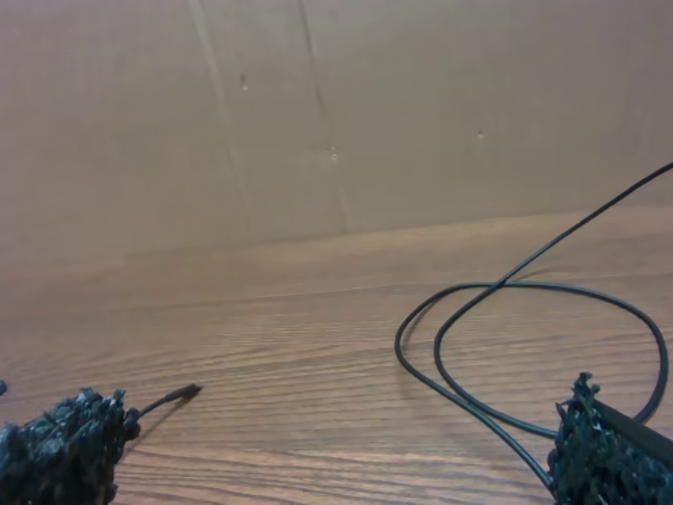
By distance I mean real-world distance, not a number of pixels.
> Distance, the spot at pixel (387, 481) to the spot at pixel (285, 160)?
44.9 centimeters
> Okay, the spot at pixel (58, 213) versus the spot at pixel (282, 72): which one's closer to the camera?
the spot at pixel (282, 72)
> Find the real distance, not the image one, between the spot at pixel (286, 469) and the spot at pixel (282, 72).
46.3 centimeters
> Estimate the camera's range to the spot at pixel (286, 469).
31.3 centimeters
> how far away is the spot at pixel (387, 481) from the camera in this shot
28.8 centimeters
